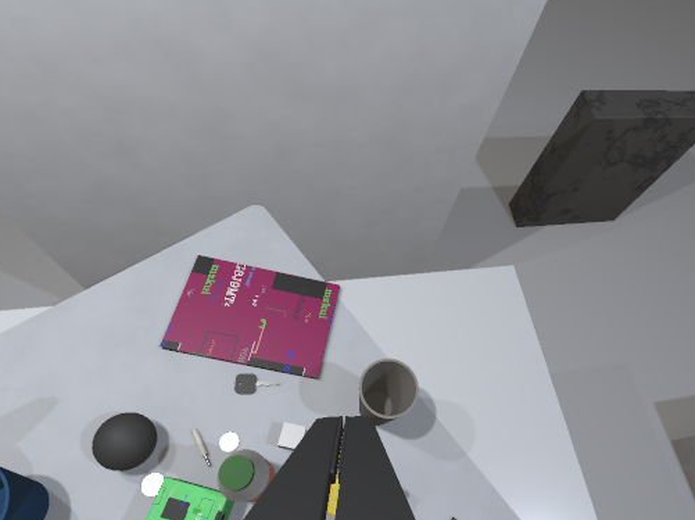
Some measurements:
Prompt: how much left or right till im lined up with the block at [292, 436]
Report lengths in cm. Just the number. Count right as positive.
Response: -10.2

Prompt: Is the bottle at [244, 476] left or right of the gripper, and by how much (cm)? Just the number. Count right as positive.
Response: -11.6

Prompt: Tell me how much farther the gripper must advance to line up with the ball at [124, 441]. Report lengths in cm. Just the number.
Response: 24.8

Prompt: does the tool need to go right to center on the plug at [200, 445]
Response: no

